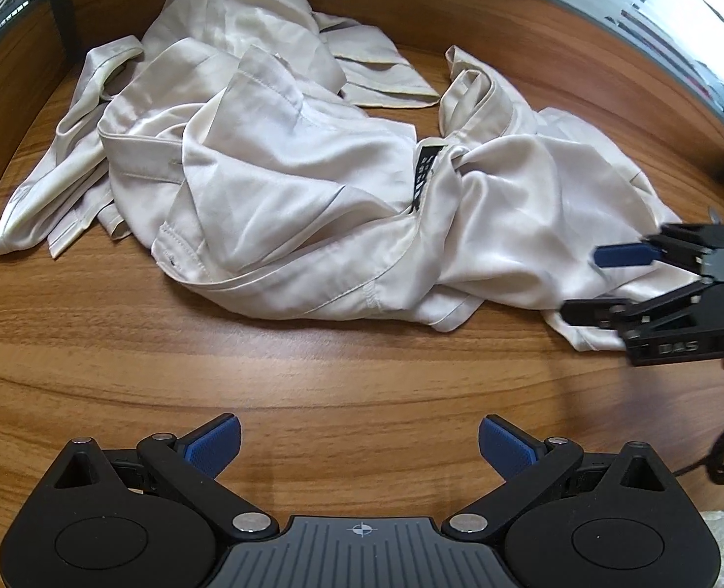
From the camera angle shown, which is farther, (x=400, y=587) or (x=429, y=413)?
(x=429, y=413)

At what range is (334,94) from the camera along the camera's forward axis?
275 millimetres

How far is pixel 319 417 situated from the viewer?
200 millimetres

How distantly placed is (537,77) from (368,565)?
510mm

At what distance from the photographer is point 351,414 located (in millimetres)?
204

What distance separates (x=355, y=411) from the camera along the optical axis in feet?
0.67

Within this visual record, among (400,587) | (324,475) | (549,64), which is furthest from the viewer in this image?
(549,64)

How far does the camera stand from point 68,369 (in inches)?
6.98

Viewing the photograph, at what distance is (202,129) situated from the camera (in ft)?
0.71

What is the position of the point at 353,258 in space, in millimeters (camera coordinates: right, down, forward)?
(-5, -21, 219)

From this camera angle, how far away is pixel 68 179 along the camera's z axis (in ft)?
0.68

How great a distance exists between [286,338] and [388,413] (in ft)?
0.24

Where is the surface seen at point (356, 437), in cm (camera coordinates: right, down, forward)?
(-0.3, 8.0, 19.9)

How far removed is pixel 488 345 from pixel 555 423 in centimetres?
7.5

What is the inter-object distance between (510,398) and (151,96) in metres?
0.35

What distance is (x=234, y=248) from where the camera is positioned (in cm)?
19.5

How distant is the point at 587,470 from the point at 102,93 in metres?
0.39

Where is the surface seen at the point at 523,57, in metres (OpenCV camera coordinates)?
(0.194, -0.293, 0.356)

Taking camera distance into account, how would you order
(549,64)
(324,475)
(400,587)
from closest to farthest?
(400,587) < (324,475) < (549,64)

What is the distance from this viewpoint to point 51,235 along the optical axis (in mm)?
205

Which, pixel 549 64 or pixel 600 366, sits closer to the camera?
pixel 600 366

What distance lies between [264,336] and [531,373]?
0.18 m

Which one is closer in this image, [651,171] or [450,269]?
[450,269]
